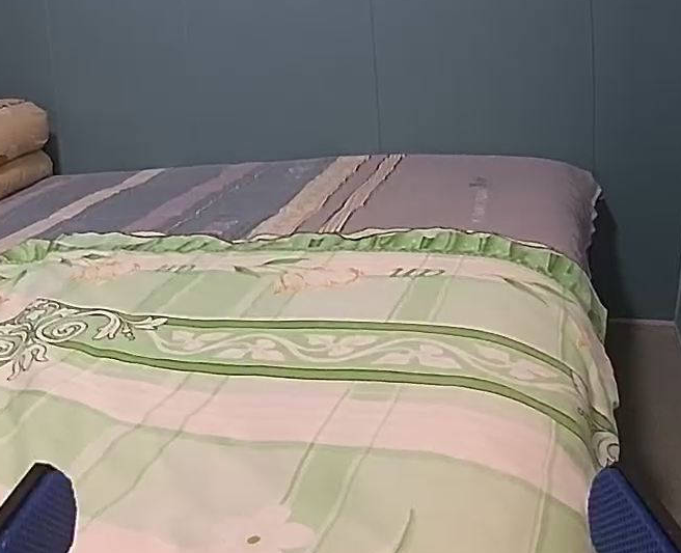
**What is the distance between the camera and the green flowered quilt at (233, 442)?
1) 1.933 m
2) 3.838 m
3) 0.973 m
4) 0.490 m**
4

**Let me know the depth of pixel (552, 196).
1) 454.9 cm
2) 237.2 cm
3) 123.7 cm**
3

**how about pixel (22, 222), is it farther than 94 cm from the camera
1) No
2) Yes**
2

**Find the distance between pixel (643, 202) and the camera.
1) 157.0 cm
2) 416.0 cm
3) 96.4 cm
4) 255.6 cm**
1

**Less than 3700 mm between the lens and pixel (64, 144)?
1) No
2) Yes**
2

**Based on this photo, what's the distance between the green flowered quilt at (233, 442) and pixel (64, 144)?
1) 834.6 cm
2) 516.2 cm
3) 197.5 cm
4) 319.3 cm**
3

